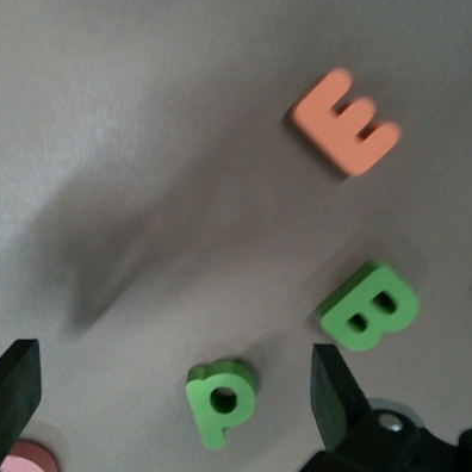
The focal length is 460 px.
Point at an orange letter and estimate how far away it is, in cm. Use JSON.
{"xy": [356, 143], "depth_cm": 15.0}
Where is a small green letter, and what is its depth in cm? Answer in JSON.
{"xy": [221, 387], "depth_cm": 18.0}
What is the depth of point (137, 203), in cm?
16.3
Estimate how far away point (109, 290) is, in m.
0.17
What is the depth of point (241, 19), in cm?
14.8
